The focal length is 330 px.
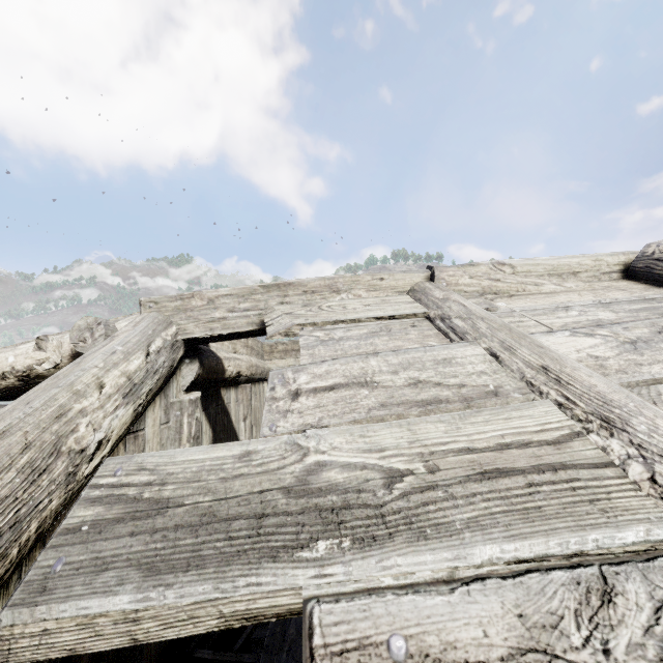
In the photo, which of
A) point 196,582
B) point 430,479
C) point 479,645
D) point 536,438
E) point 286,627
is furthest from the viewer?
point 286,627

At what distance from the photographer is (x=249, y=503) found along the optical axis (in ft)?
3.44

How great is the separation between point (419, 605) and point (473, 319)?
163 centimetres

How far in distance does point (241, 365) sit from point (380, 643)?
14.5 ft

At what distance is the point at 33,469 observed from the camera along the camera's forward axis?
135 cm

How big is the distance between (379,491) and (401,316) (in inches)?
62.8

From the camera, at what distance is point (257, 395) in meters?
6.66

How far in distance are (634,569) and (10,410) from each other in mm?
2324

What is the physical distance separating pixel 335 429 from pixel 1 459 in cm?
130

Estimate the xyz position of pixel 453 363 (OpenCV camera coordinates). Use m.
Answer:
(0.62, 0.16, 1.69)

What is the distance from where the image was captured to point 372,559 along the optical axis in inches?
33.4

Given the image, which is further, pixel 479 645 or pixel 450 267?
pixel 450 267

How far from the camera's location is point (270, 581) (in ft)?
2.72

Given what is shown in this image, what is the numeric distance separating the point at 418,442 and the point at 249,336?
231 cm

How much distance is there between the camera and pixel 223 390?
173 inches

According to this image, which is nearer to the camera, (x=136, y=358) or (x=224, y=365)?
(x=136, y=358)

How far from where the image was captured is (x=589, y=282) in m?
3.00

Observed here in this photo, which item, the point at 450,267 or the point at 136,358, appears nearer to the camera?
the point at 136,358

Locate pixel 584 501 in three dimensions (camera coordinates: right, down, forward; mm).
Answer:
(713, 480, 934)

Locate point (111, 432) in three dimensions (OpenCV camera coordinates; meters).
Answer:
(-1.22, 0.56, 1.83)

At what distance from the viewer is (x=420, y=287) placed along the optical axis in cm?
286

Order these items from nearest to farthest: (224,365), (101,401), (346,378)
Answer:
(346,378) → (101,401) → (224,365)

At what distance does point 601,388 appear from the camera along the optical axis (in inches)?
49.8
